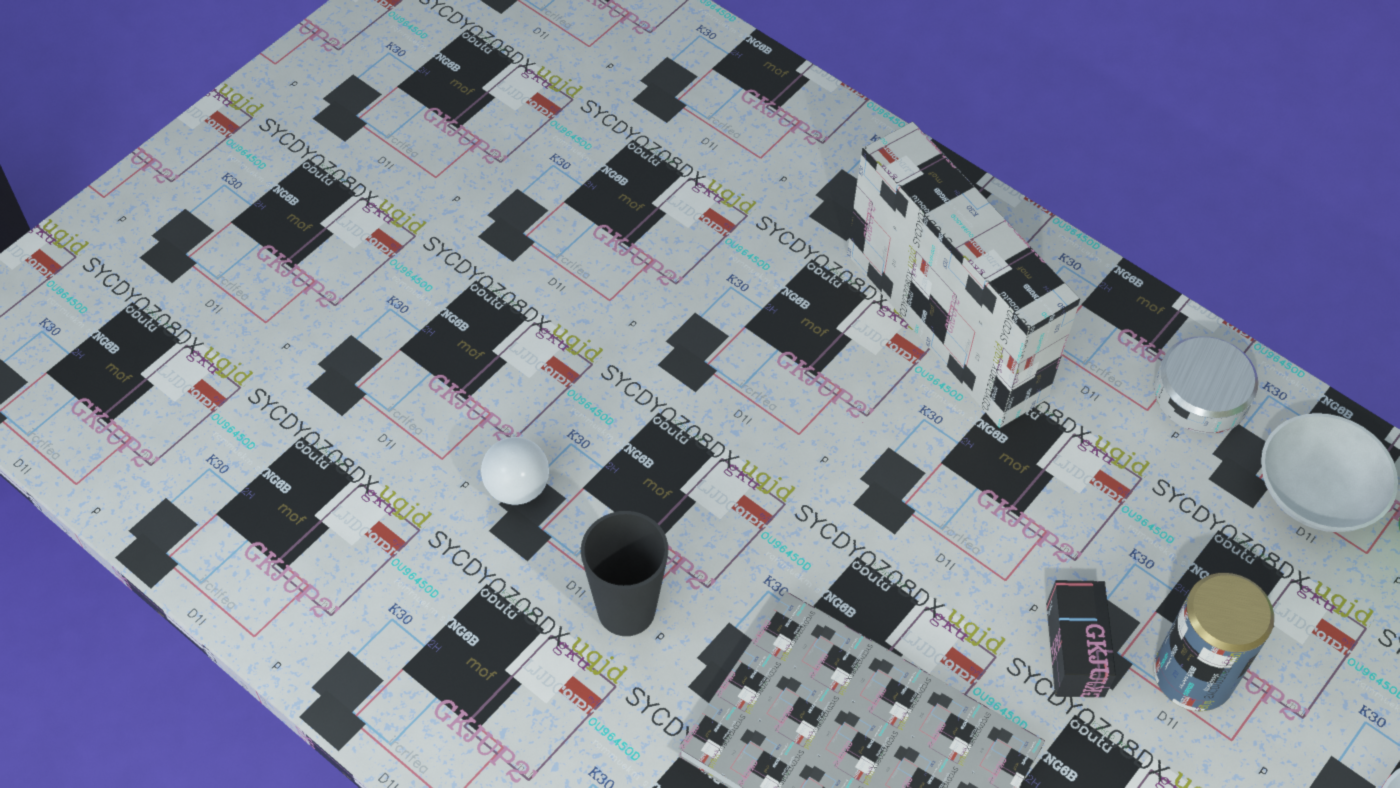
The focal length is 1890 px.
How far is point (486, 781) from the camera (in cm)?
147.4
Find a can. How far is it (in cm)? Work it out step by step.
Position in the image: (1213, 641)
Opposite edges: (1176, 618), (1249, 665)
Span in pixels = √((1249 − 1176)² + (665 − 618)²) = 87 px
True span ≈ 6.4 cm
Depth = focal length × true span ÷ span in pixels = 1890 × 6.4 ÷ 87 = 139.0 cm
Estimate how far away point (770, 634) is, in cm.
152.6
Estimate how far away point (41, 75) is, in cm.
265.0
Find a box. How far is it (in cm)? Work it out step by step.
Position in the image: (1080, 639)
Opposite edges: (1075, 580), (1086, 696)
Span in pixels = √((1086 − 1075)² + (696 − 580)²) = 117 px
True span ≈ 9.2 cm
Depth = focal length × true span ÷ span in pixels = 1890 × 9.2 ÷ 117 = 148.6 cm
